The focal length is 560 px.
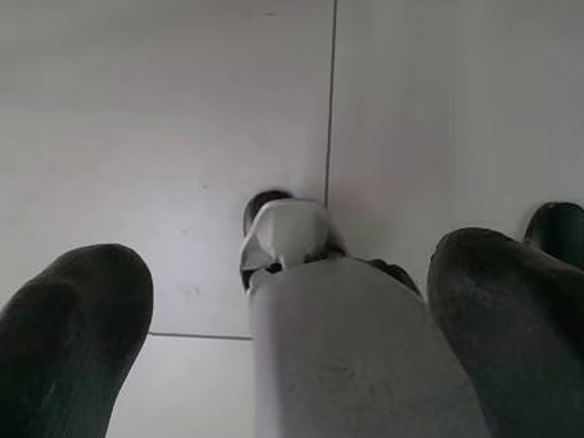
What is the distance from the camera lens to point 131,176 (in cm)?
59.0

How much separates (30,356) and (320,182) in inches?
21.53

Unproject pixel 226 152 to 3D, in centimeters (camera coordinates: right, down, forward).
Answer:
(-7.1, -7.1, 59.2)

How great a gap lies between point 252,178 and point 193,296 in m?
0.146

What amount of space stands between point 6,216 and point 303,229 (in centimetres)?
44.3

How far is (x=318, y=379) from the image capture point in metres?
0.138

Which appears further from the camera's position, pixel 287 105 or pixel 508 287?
pixel 287 105

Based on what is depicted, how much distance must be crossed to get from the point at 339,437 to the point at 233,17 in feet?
1.724

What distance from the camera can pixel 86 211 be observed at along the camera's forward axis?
593mm

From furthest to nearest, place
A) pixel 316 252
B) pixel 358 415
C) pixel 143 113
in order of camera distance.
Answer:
pixel 143 113 > pixel 316 252 > pixel 358 415

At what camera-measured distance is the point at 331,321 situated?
0.167 metres

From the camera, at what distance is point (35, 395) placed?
5.8 centimetres

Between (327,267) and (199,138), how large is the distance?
1.211 ft

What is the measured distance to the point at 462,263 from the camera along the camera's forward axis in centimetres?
9.6

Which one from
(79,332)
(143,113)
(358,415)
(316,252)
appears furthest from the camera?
(143,113)

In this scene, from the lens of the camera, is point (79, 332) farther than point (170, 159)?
No

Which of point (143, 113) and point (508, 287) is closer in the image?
point (508, 287)

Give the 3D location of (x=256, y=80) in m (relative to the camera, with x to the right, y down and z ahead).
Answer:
(-0.038, -0.145, 0.583)

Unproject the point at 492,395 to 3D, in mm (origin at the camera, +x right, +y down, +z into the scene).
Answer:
(30, 27, 87)

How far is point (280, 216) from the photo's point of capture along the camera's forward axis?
0.291 meters

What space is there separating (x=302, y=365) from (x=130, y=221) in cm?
48.6

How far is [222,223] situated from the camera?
1.977 ft

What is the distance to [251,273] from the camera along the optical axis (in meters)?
0.334
